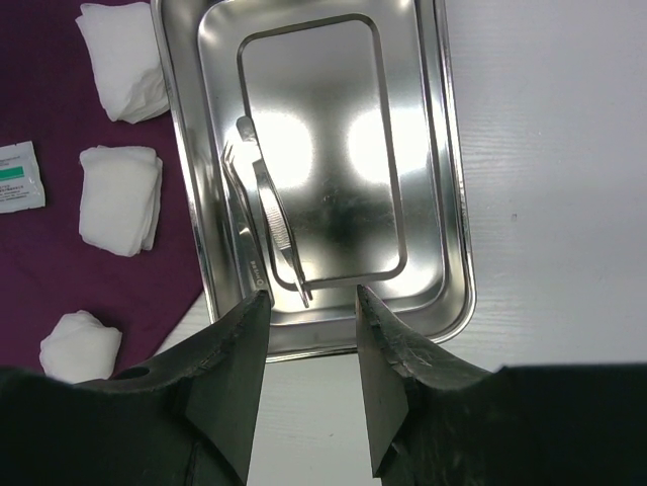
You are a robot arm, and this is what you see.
1. If I'm looking through this camera, how far away is point (502,231)?
26.2 centimetres.
2. If I'm looking through this camera, how far away is point (221,95)?
26.7 centimetres.
3. If I'm looking through this camera, how far away is point (513,348)?
27.2 centimetres.
